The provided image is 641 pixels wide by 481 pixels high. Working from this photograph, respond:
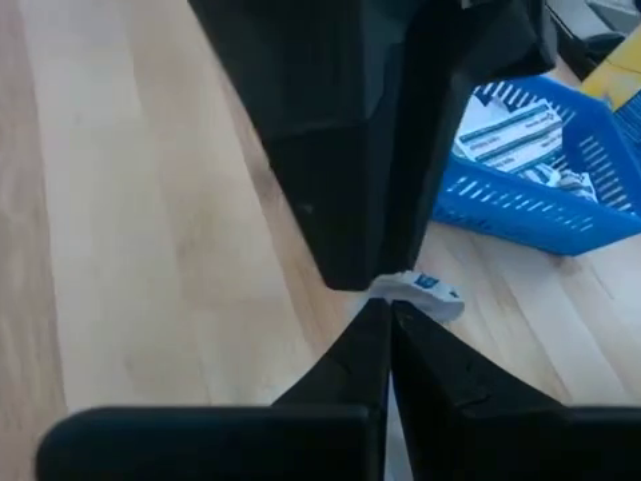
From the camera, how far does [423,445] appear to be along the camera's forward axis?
0.074 m

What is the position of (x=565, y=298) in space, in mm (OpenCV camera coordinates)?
(147, 35, 250)

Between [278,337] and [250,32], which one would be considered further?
[278,337]

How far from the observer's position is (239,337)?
0.174 meters

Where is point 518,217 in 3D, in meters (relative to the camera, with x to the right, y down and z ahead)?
(0.111, -0.013, 0.236)

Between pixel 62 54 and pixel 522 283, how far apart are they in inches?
10.69

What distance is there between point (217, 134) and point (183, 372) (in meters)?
0.123

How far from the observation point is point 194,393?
15.7cm

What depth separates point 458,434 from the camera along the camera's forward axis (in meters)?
0.057

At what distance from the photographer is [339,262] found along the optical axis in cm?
9.4

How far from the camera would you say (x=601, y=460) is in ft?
0.114

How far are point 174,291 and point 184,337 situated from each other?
1.9 centimetres

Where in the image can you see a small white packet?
(417,293)

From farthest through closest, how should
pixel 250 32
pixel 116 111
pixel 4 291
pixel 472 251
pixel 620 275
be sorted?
pixel 620 275, pixel 472 251, pixel 116 111, pixel 4 291, pixel 250 32

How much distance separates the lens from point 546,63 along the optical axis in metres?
0.136

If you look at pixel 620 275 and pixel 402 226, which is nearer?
pixel 402 226

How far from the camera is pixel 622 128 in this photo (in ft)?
1.062

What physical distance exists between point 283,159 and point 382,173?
0.020 meters
